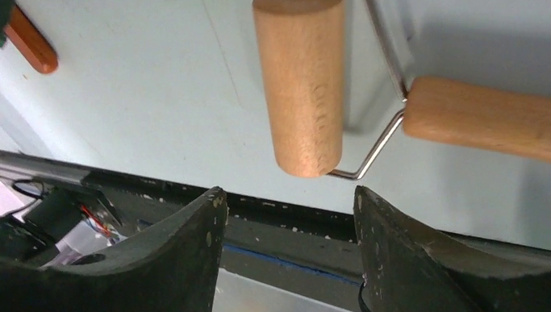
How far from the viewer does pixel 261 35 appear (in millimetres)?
146

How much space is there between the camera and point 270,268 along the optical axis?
380 mm

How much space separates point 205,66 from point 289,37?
10.2cm

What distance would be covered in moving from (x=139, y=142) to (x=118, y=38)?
4.58 inches

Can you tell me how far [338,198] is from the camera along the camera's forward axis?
25.4cm

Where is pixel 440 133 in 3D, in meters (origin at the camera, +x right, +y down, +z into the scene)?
(0.071, -0.010, 0.146)

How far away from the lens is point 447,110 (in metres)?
0.14

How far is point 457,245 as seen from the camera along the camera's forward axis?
83mm

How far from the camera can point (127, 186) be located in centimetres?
44.1

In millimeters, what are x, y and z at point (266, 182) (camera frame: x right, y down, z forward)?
(-7, 22, 286)

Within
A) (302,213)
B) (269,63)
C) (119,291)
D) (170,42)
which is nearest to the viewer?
(119,291)

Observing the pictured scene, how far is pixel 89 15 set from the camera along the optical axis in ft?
0.82

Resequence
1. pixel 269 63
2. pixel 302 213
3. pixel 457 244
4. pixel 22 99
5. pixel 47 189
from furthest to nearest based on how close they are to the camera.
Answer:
pixel 47 189 > pixel 22 99 > pixel 302 213 > pixel 269 63 > pixel 457 244

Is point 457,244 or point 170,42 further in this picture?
point 170,42

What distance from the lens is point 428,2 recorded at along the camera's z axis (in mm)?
138

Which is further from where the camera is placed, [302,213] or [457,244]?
[302,213]

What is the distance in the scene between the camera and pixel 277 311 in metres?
0.46

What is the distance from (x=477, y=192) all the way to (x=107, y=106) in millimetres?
308

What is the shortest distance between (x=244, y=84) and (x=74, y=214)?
0.44 metres

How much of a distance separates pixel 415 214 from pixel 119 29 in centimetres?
23.9

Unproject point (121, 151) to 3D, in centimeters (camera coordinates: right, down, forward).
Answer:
(-16.4, -0.4, 37.7)

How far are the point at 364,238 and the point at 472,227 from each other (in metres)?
0.12
